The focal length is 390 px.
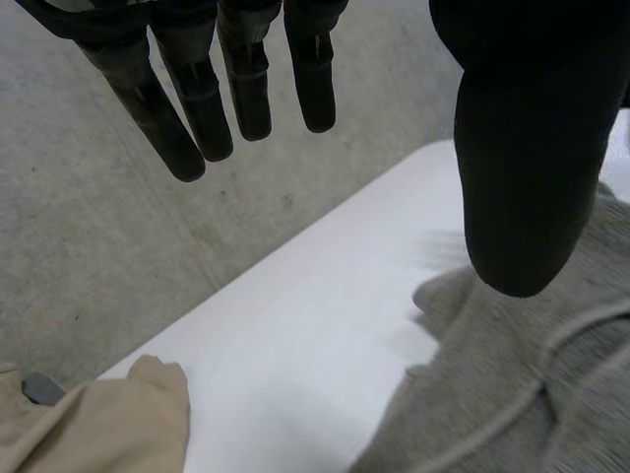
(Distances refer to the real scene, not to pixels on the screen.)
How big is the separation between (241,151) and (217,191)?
0.091m

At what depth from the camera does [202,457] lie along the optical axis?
14.03 inches

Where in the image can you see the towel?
(532, 385)

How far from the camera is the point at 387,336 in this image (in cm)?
39.9

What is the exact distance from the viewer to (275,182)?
2.546 ft

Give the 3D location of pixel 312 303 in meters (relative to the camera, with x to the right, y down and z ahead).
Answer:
(-0.005, 0.086, 0.524)

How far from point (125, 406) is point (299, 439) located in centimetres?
17.6

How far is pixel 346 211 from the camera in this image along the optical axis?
2.633ft

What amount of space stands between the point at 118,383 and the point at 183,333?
0.778 feet

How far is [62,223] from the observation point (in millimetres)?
577

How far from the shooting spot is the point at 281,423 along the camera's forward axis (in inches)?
13.92

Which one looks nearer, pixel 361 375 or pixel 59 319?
pixel 361 375

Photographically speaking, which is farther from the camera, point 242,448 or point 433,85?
point 433,85

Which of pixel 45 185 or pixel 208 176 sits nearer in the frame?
pixel 45 185

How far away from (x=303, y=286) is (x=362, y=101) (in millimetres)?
505

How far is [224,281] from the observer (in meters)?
0.731

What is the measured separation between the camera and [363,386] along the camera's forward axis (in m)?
0.352

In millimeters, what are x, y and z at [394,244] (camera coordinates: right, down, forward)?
(116, 8, 576)
